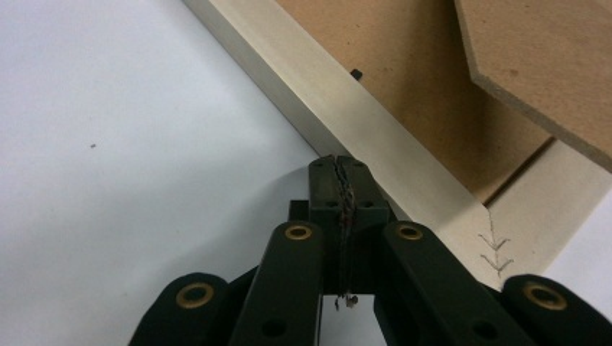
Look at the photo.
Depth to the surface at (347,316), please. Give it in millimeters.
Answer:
95 millimeters, roughly.
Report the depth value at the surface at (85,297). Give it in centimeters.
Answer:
Around 9.3 centimeters.
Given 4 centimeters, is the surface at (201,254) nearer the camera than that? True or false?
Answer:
False.
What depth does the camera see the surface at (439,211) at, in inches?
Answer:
Somewhere near 3.9 inches.
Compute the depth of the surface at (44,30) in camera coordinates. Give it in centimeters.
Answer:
Estimated at 13.3 centimeters.
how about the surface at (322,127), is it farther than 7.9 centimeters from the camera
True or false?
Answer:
True.
